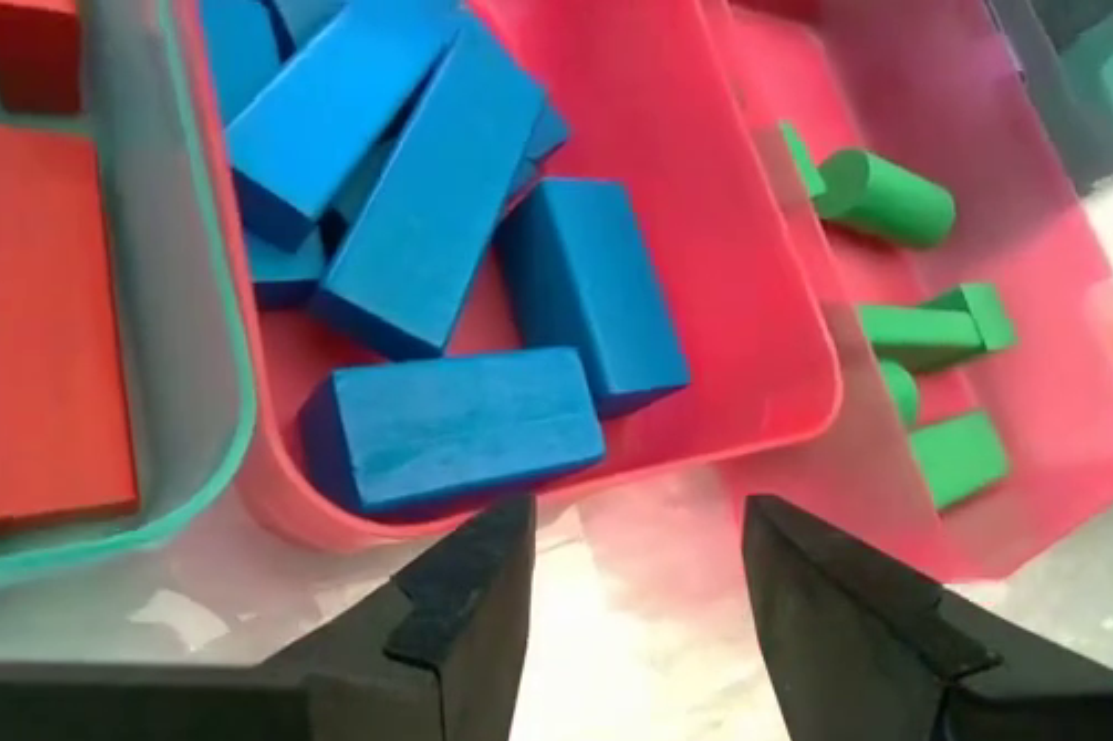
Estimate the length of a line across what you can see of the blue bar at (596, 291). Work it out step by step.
Physical size ≈ 4.0 cm
Edge pixels: (516, 320), (653, 272)
Size in pixels = √((653 - 516)² + (320 - 272)²) = 145 px
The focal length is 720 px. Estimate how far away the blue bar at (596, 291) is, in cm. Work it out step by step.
Distance = focal length · physical size / size in pixels = 720 · 4.0 / 145 = 19.9 cm
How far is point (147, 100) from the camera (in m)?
0.12
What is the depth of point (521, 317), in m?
0.20
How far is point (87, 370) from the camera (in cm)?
13.3
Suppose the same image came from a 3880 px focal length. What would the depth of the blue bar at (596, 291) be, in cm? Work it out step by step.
Distance = focal length · physical size / size in pixels = 3880 · 4.0 / 145 = 107.0 cm
